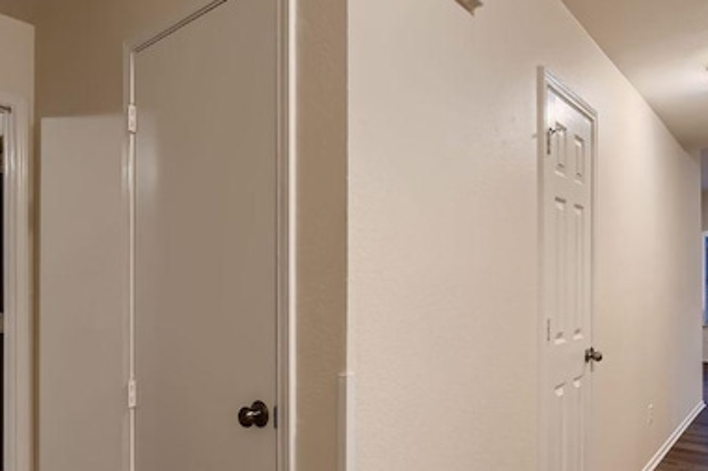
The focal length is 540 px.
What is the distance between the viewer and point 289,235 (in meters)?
1.35

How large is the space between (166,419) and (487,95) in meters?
1.49

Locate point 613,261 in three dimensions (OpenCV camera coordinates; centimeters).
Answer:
(141, 16, 301)

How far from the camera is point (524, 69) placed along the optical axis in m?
2.10

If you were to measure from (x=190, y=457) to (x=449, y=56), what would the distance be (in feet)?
4.68

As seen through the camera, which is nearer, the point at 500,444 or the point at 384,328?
the point at 384,328

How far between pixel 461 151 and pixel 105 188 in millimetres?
1303

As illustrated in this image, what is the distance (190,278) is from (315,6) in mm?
829

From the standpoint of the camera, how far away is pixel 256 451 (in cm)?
138

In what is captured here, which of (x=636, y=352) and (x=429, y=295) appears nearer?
(x=429, y=295)

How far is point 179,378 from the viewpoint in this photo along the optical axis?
63.7 inches

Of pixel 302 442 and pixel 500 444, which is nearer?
pixel 302 442

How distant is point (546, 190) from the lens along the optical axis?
221 centimetres

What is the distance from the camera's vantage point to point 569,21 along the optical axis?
254 centimetres

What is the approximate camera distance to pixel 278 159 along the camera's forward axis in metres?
1.40

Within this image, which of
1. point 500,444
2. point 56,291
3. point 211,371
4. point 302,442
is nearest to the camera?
point 302,442

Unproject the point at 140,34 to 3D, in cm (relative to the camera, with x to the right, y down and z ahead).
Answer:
(-74, -68, 189)

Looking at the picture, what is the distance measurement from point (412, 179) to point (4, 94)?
2016mm

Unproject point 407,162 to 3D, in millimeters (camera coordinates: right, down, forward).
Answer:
(136, -185, 1453)

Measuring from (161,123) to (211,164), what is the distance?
1.06 ft

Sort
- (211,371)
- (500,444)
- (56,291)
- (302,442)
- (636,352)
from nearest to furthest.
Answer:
(302,442) → (211,371) → (500,444) → (56,291) → (636,352)

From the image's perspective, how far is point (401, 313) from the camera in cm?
139

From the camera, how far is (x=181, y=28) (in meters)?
1.73
